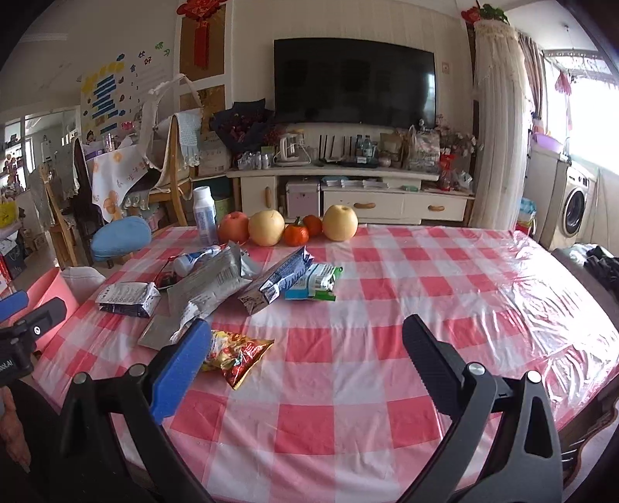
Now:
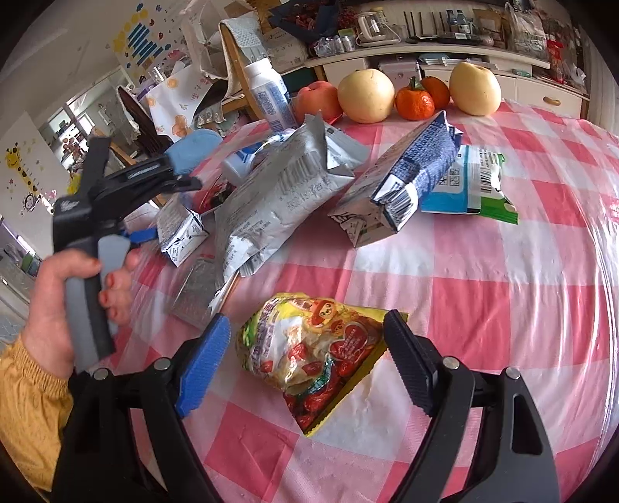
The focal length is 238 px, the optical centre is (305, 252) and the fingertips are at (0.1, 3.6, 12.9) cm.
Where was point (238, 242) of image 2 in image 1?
[191, 306]
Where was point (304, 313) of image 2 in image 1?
[228, 336]
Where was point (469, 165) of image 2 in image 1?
[312, 275]
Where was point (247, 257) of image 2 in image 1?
[193, 316]
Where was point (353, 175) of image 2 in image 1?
[252, 279]
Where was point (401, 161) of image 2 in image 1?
[274, 274]
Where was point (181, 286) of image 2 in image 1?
[143, 330]
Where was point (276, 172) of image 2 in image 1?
[215, 273]
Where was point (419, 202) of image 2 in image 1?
[282, 293]
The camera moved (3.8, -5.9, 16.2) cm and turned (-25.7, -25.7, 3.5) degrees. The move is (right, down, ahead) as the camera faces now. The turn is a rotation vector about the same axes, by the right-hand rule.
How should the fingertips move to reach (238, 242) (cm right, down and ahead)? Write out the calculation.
Match in image 1: (191, 306)
Lens distortion: too large to triangulate
Depth by eye ≈ 16.7 cm
Right of the camera ≈ -4.9 cm
Down from the camera ≈ -0.7 cm
Offset = (right, down, depth) - fingertips = (-4.9, -0.7, 16.7) - (0.1, 3.6, 12.9) = (-5.0, -4.3, 3.8) cm
Is that point where the fingertips would close? no
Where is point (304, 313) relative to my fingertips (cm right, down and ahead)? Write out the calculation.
Match in image 1: (228, 336)
Lens distortion: too large to triangulate
Depth by eye ≈ 12.5 cm
Right of the camera = (x - centre x) * depth / focal length = (304 - 305) * 12.5 / 238 = -0.1 cm
Down from the camera = (y - centre y) * depth / focal length = (313 - 252) * 12.5 / 238 = 3.2 cm
Offset = (right, down, depth) - fingertips = (-0.1, 3.2, 12.5) - (0.1, 3.6, 12.9) = (-0.2, -0.4, -0.4) cm
Is that point where the fingertips would close? yes
